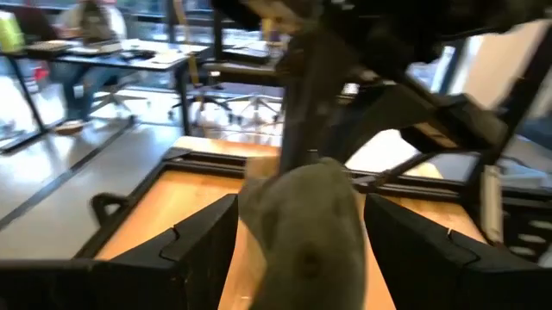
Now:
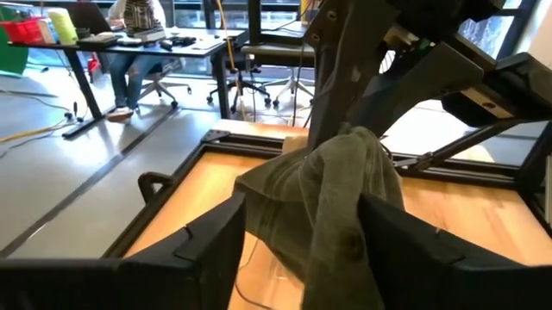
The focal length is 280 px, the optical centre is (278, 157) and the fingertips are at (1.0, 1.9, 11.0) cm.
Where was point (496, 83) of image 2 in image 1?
[444, 118]
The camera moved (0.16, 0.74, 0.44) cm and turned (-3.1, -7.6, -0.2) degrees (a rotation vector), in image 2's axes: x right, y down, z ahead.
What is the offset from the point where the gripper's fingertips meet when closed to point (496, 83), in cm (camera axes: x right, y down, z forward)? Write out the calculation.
Same point in image 1: (444, 118)
Lens distortion: small
With the camera's turn undone = (444, 118) rotated by (3.1, 7.6, 0.2) degrees = (501, 99)
Parallax in y = 99 - 83 = 16 px
Pixels from centre = 99 - 157 = -58 px
Depth = (focal length * move down - pixels from centre * move ahead) / parallax = (280 * 0.74 - (-58) * 0.44) / 16 = (207.2 - (-25.52)) / 16 = 232.72 / 16 = 14.5 cm
Right of the camera = (x - centre x) * depth / focal length = (496 - 278) * 14.5 / 280 = 11.3 cm
Down from the camera = (y - centre y) * depth / focal length = (83 - 157) * 14.5 / 280 = -3.8 cm
From the fingertips = (right, down, depth) - fingertips = (11.3, -3.8, 14.5) - (1.0, 1.9, 11.0) = (10.3, -5.7, 3.5) cm
If I closed now, would that point be between the fingertips? no
